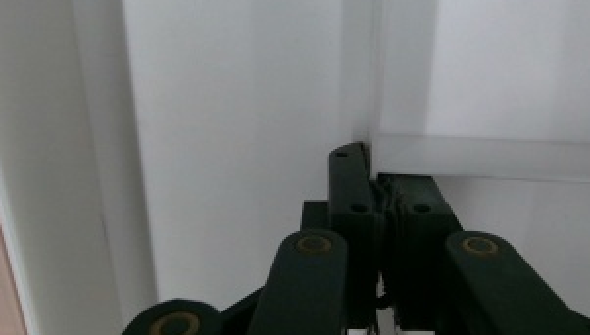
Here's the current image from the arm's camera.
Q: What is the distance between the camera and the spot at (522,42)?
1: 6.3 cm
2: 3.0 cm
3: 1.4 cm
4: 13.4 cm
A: 4
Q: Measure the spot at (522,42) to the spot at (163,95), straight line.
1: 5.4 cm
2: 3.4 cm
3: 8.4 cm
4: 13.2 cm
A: 4
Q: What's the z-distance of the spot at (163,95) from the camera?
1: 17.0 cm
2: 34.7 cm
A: 1
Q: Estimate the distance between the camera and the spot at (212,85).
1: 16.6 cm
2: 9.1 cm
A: 1
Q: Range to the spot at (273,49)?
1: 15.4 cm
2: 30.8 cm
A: 1
